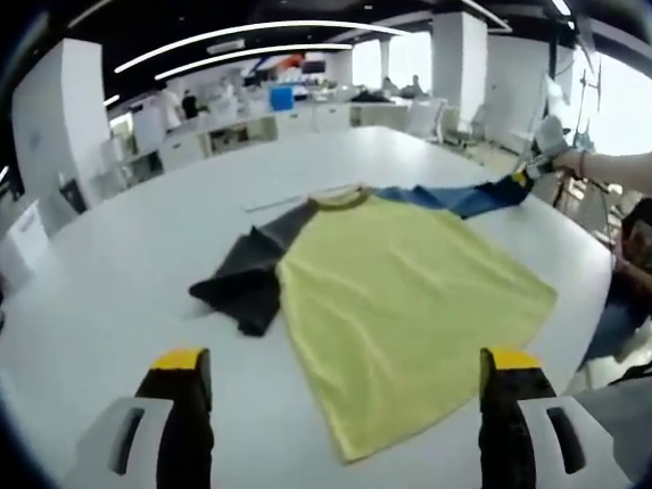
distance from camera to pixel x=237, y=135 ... 406.6 centimetres
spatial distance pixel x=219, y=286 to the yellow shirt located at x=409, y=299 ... 24.1 centimetres
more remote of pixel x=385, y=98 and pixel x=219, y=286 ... pixel x=385, y=98
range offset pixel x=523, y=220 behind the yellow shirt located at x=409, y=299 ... 12.4 centimetres
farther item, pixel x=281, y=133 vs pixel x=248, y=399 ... pixel x=281, y=133
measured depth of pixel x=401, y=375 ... 20.6 centimetres
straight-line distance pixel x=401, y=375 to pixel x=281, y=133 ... 229.4 centimetres
